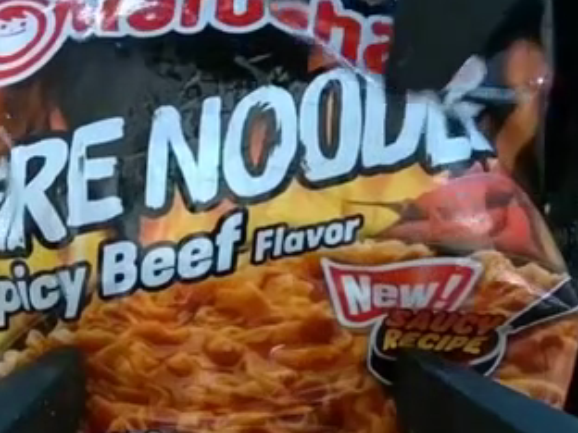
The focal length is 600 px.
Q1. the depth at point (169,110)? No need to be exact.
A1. About 100 millimetres

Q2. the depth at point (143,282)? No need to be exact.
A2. About 96 millimetres

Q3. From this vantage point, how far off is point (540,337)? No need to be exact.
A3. About 110 millimetres

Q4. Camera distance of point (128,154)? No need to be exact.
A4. About 97 millimetres

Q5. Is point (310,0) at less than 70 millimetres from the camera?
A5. No

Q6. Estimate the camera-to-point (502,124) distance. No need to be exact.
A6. About 111 millimetres

